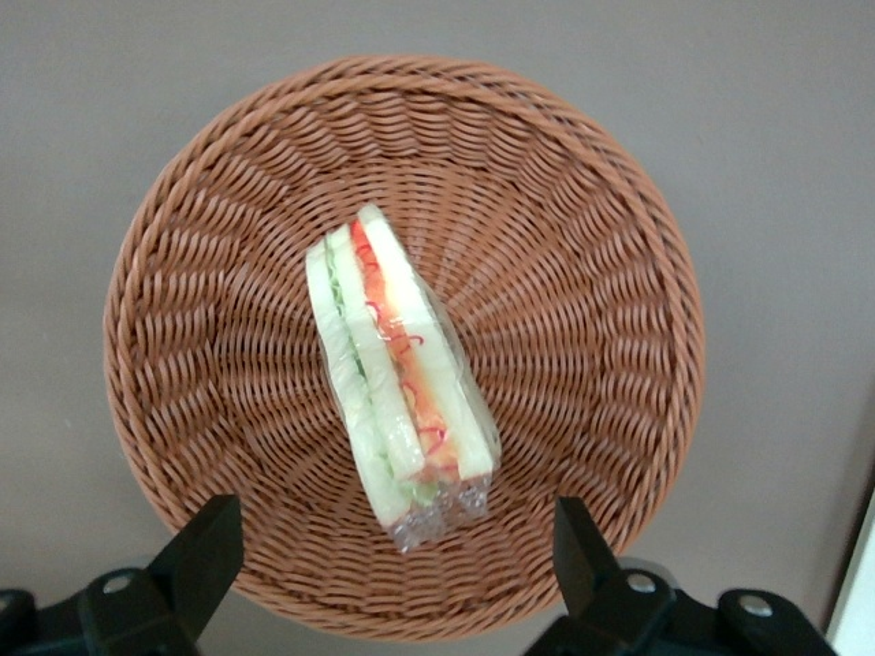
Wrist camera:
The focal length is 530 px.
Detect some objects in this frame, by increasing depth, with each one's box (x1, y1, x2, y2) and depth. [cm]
- wrapped sandwich: [306, 205, 500, 551], 19.5 cm
- brown wicker basket: [105, 57, 703, 641], 29.2 cm

